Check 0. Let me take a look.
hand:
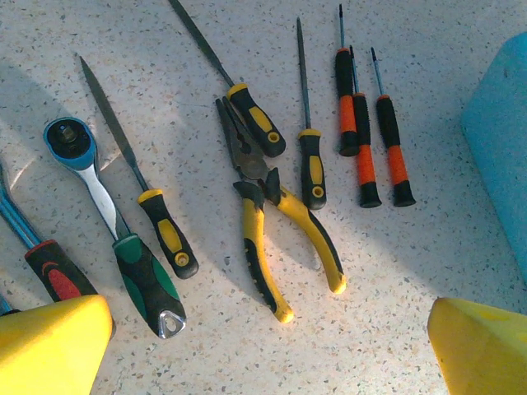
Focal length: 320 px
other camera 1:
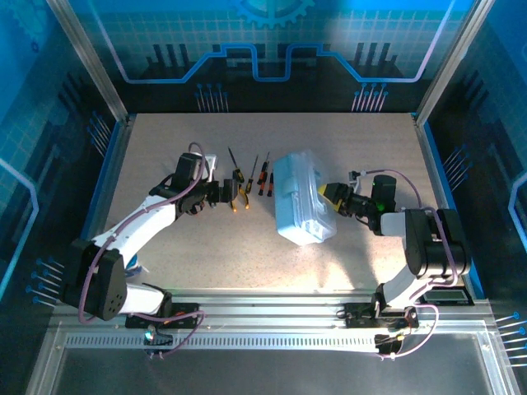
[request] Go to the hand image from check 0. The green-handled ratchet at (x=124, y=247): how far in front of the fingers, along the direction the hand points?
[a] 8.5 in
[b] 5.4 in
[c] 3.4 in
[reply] [c] 3.4 in
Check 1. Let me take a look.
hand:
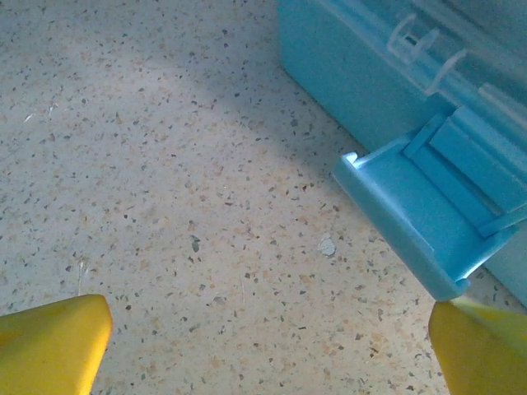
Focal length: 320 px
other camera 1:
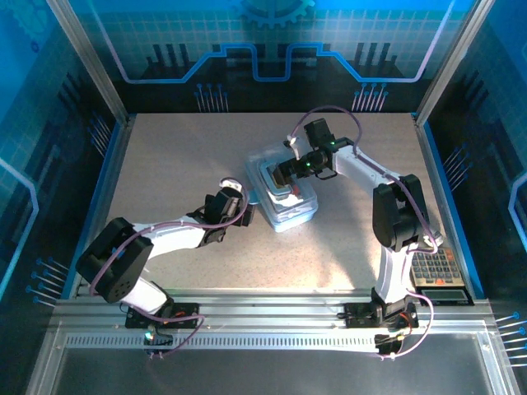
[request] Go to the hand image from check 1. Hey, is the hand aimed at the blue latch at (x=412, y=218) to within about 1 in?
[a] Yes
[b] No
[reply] [b] No
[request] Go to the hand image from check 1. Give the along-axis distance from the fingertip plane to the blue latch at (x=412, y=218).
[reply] 0.7 in.
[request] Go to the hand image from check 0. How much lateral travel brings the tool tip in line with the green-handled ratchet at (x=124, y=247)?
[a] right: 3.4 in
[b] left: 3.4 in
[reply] [b] left: 3.4 in
